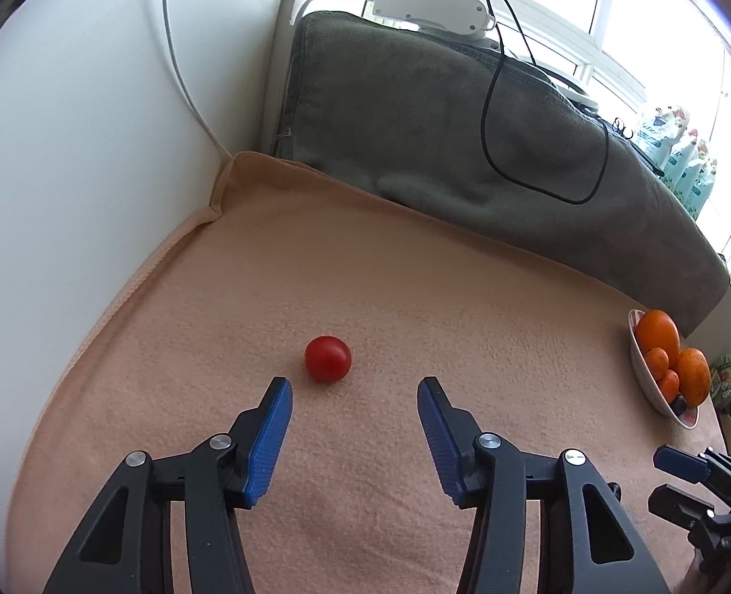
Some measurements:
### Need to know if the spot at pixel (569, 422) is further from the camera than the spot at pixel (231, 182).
No.

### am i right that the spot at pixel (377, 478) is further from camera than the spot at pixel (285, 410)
Yes.

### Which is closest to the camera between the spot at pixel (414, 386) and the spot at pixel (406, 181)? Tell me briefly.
The spot at pixel (414, 386) is nearer the lens.

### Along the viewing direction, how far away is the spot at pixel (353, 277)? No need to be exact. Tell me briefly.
22 centimeters or so.

